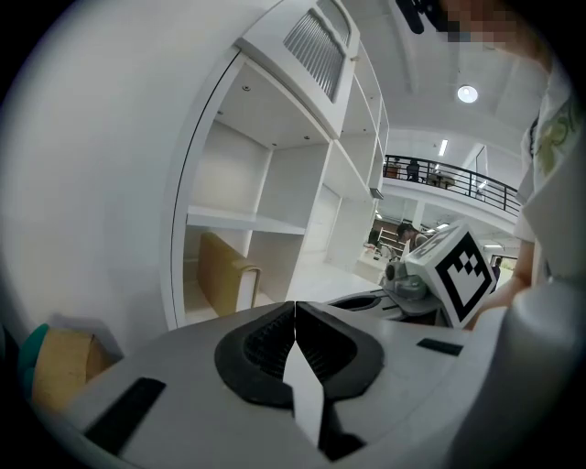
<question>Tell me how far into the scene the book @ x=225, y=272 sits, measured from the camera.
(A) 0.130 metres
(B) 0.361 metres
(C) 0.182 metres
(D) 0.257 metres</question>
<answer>D</answer>
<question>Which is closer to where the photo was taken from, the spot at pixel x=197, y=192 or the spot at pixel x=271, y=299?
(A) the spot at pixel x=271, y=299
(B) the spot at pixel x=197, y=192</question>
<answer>B</answer>
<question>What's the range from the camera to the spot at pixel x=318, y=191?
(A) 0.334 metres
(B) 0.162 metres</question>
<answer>A</answer>
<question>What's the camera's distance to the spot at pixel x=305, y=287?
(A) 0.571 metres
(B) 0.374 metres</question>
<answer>A</answer>
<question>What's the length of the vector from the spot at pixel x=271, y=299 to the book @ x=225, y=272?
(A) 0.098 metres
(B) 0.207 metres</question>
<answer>B</answer>
